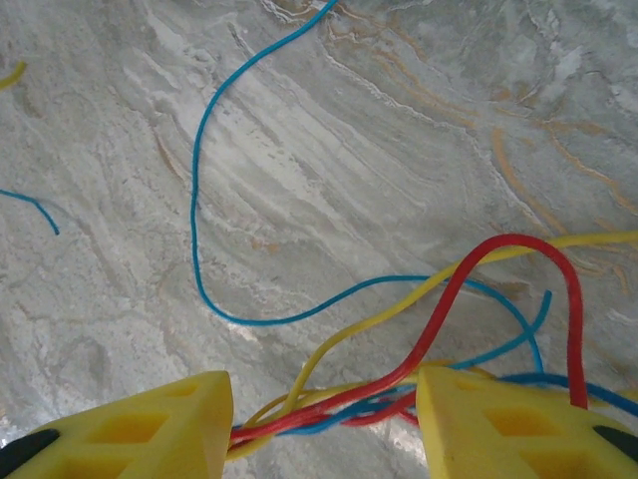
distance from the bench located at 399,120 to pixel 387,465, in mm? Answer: 119 millimeters.
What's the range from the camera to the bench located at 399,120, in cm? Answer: 13.3 centimeters.
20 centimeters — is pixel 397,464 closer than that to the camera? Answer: Yes.
